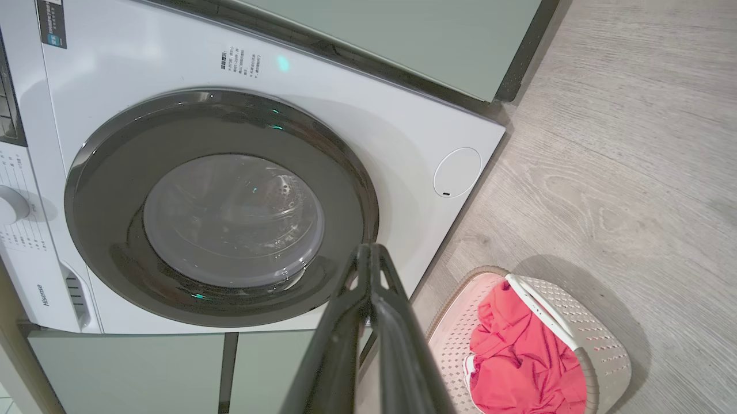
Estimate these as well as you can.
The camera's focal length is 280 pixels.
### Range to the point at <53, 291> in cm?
48.3cm

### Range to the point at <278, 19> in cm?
37.5cm

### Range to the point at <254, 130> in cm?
40.1cm

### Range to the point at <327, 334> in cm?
6.8cm

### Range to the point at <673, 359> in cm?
31.2cm

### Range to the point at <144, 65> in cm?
35.2cm

